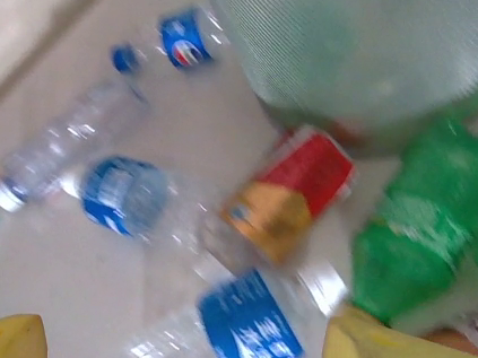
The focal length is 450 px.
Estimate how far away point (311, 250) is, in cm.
33.3
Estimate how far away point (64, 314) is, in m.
0.387
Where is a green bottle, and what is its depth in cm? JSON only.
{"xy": [408, 250], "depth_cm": 25.3}
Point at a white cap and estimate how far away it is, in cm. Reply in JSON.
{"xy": [1, 193], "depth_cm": 44.6}
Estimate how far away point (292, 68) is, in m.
0.294
